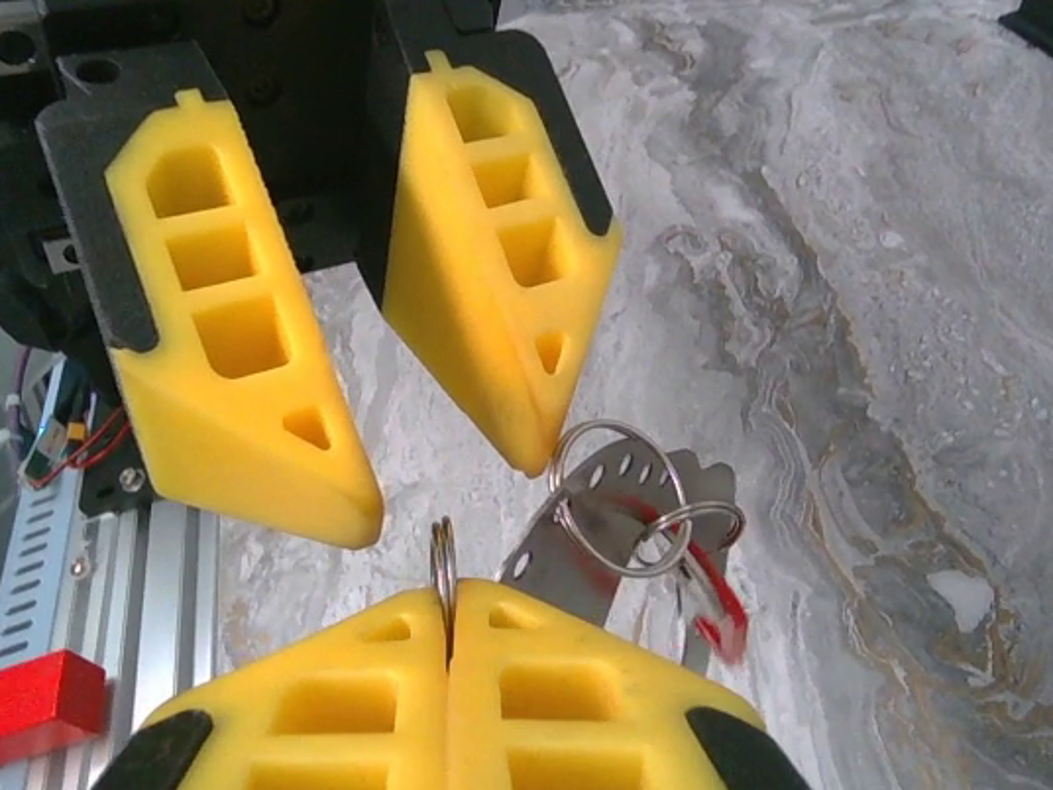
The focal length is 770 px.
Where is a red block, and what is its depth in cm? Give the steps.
Pixel: (40, 706)
Edges: (4, 670), (30, 754)
Size in pixels = √((30 - 4)² + (754 - 670)²) = 88 px
Real size ≈ 3.8 cm
Depth = focal length × real size / size in pixels = 770 × 3.8 / 88 = 33.2 cm
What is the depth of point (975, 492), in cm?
28.8
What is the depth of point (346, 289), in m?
0.476
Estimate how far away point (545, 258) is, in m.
0.122
